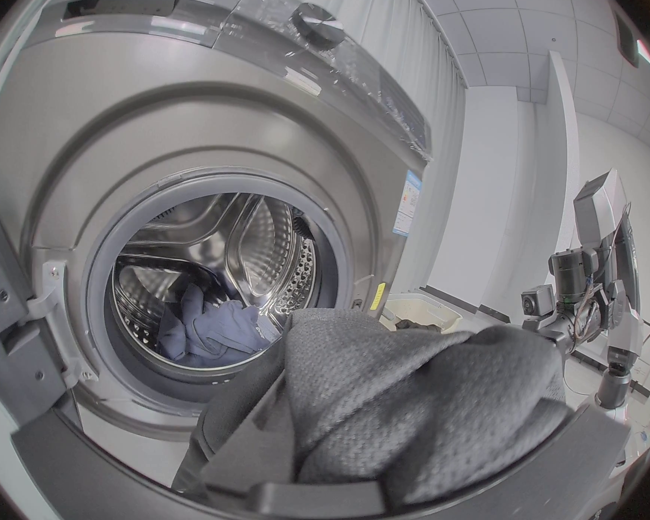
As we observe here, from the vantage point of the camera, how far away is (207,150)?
12.9 cm

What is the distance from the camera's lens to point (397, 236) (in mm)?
333

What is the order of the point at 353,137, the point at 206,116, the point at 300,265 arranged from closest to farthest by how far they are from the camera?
the point at 206,116, the point at 353,137, the point at 300,265

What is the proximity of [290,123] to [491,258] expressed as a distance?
2.525m

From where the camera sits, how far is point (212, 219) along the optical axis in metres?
0.385

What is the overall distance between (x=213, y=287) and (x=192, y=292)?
2.96 inches

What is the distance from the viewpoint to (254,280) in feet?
1.669

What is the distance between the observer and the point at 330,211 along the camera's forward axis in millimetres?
227

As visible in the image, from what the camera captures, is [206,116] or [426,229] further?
[426,229]

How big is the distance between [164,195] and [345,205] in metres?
0.195

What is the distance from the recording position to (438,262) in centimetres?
222.6

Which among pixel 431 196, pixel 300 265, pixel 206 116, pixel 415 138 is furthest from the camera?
pixel 431 196

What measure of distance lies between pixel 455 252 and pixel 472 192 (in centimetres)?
74.7

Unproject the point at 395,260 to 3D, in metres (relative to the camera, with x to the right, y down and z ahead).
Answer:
(0.133, 0.002, 0.357)

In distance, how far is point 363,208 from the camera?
259mm

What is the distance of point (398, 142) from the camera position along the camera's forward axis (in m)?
0.252

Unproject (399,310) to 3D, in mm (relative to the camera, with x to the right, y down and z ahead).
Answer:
(348, 237, 861)

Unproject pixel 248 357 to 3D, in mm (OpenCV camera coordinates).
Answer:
(-144, 185, 329)

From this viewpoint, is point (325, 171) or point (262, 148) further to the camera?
point (325, 171)

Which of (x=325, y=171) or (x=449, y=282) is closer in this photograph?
(x=325, y=171)

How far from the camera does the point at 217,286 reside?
0.434 meters

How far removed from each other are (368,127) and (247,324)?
0.396 m

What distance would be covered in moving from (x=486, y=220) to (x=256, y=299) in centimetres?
248.7
